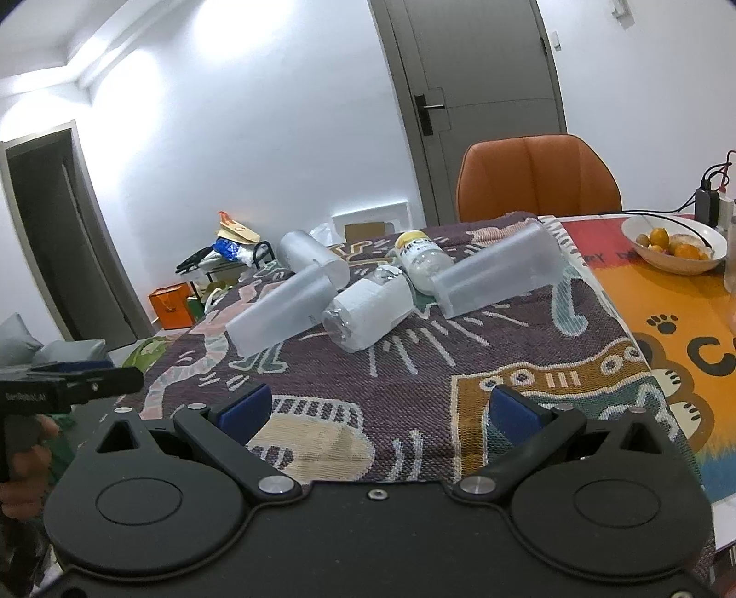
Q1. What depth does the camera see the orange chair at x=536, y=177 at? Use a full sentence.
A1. Seen from the camera, the orange chair at x=536, y=177 lies at a depth of 86.3 centimetres.

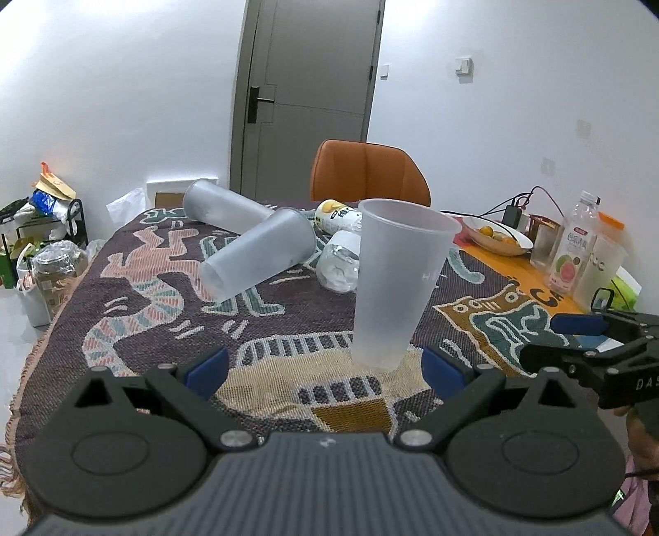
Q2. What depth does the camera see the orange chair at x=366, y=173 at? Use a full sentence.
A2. Seen from the camera, the orange chair at x=366, y=173 lies at a depth of 108.0 centimetres.

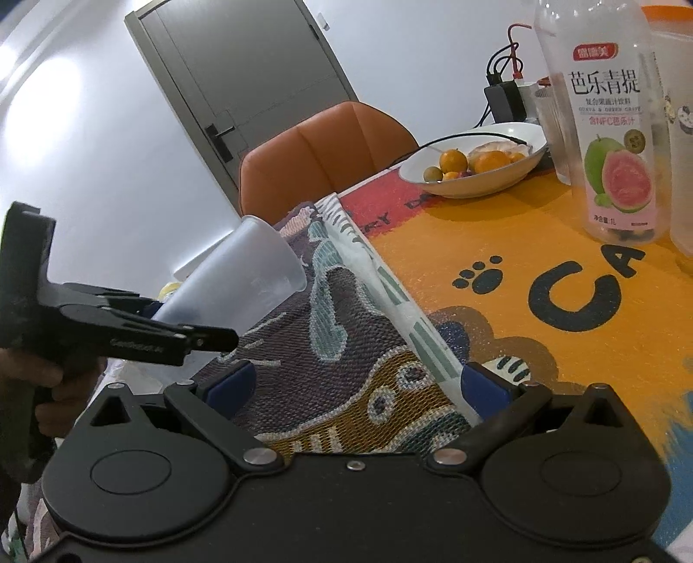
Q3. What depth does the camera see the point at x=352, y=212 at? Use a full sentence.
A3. Seen from the camera, the point at x=352, y=212 lies at a depth of 48.2 centimetres.

